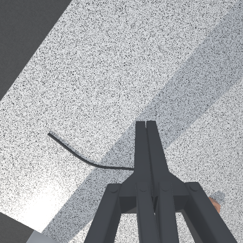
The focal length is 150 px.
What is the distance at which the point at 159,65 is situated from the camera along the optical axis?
323 millimetres

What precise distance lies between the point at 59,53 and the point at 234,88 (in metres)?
0.404

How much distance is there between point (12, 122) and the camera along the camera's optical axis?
1.126 feet

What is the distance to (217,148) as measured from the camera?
14.03 inches

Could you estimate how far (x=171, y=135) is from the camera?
1.148ft

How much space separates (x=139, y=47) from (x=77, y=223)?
446 mm

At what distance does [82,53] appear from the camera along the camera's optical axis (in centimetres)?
32.0

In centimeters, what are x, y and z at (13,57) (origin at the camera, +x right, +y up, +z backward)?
(-62.9, 37.8, -94.5)

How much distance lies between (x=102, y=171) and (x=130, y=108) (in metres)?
0.167

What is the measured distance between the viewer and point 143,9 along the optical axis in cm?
30.5

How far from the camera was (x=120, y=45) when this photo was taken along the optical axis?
0.316m

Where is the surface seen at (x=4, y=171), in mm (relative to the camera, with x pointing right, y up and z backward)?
(-259, -113, -362)

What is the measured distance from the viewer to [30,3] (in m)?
0.896

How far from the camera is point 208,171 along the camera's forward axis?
0.367 meters

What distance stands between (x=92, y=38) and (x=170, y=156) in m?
0.320

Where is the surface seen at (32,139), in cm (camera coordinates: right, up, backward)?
(-19.3, -4.0, -35.0)
